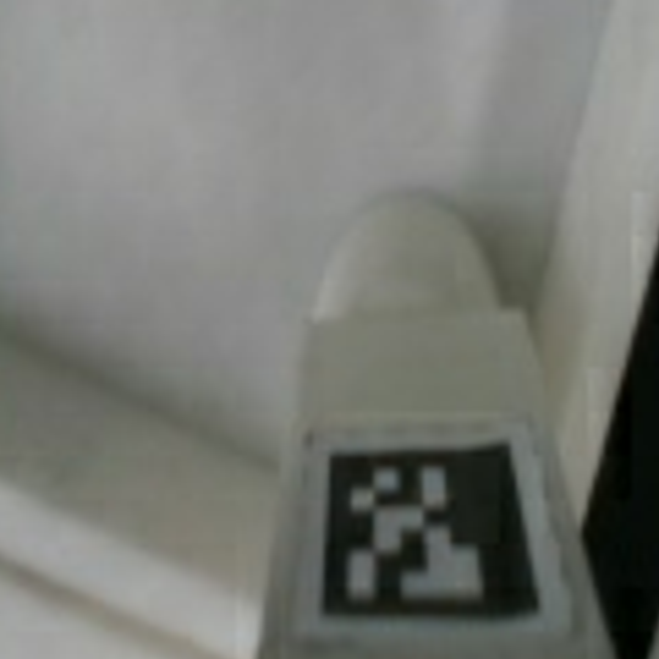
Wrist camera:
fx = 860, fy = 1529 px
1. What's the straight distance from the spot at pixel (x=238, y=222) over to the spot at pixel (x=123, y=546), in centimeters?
Straight line: 3.6cm.
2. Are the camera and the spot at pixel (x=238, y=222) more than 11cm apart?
yep
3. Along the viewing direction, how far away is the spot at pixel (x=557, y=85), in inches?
It's roughly 5.4in from the lens.
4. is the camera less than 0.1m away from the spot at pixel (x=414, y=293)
nope
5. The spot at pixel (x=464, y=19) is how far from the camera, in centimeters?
The depth is 13.6cm.
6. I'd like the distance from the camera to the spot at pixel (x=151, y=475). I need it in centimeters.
Roughly 14.2cm from the viewpoint.
